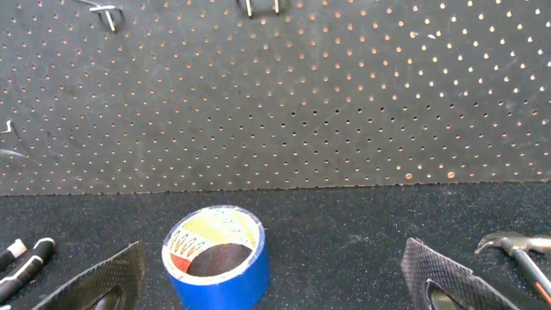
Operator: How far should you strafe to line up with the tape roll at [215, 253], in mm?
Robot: 64 left
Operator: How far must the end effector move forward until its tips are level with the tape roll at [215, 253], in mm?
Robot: 137
